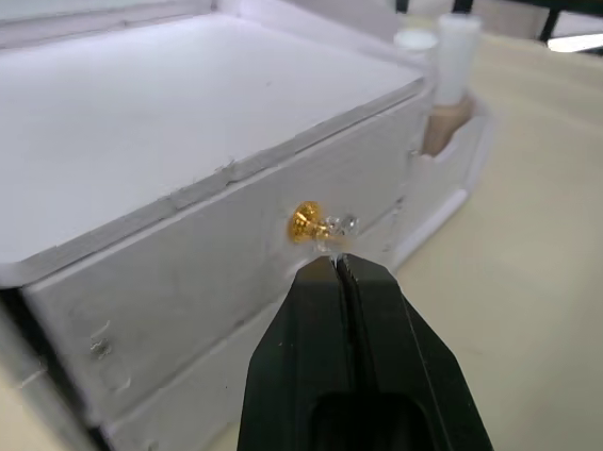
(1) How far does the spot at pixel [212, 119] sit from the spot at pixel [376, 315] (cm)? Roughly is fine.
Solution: Roughly 8 cm.
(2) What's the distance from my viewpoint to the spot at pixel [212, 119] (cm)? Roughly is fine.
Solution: 13 cm, roughly.
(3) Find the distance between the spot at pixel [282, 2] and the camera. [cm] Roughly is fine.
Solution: Around 21 cm.
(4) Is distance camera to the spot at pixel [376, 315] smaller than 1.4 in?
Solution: no
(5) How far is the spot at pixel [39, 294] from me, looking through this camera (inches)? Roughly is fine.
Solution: The depth is 3 in.
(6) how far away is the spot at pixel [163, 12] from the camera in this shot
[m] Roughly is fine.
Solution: Close to 0.21 m.
